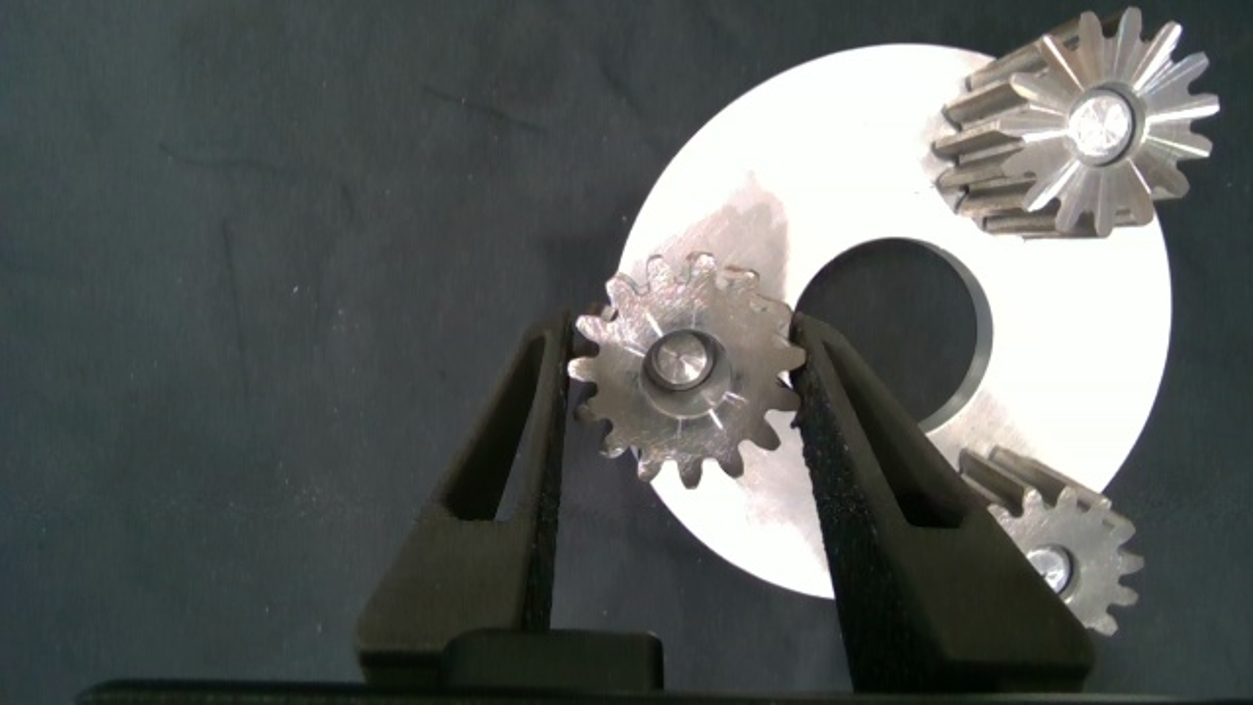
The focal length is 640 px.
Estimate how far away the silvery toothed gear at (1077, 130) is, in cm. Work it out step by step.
Actual size: about 4.2 cm
Opposite edges: (1031, 43), (1126, 223)
Size in the image = sqrt((1126 - 1031)^2 + (223 - 43)^2) = 204 px
Distance from the camera = focal length * actual size / size in the image = 640 * 4.2 / 204 = 13.2 cm
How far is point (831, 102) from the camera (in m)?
0.148
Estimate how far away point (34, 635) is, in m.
0.177
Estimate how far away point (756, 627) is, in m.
0.177
